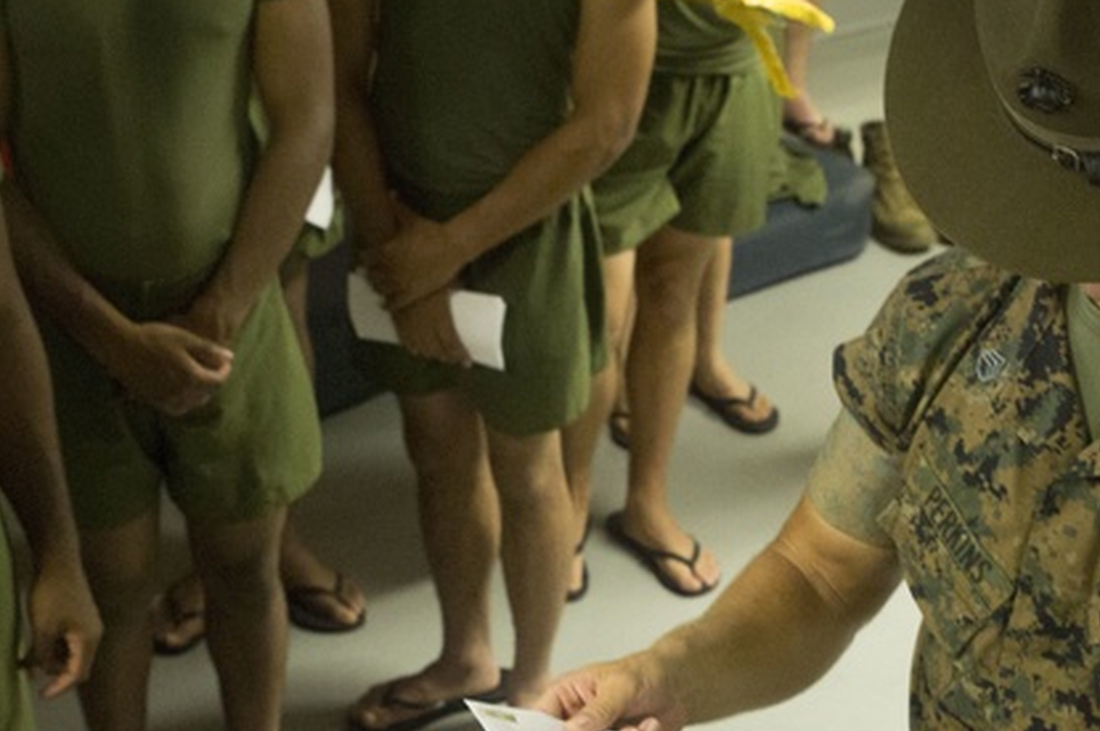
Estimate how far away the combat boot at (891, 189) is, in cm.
546.1
